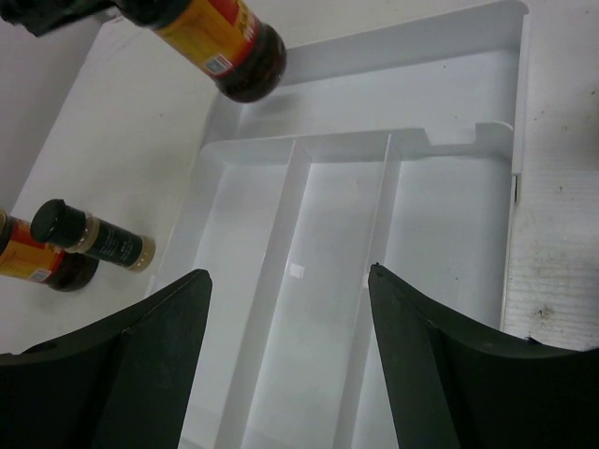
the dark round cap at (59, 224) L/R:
Left
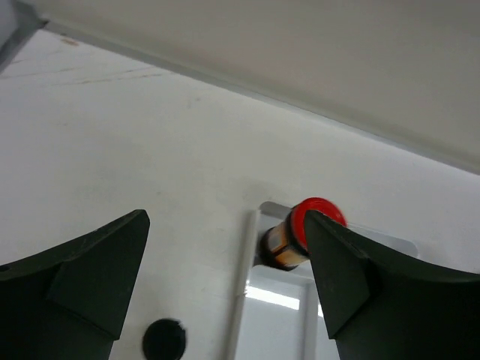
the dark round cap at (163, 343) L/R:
Left
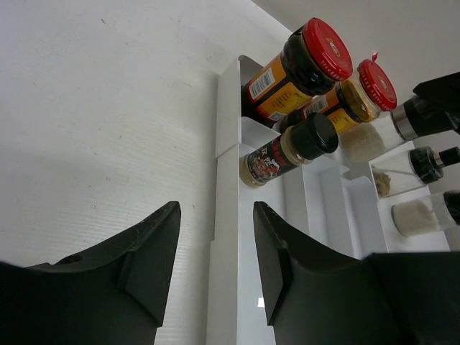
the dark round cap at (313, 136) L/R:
Right
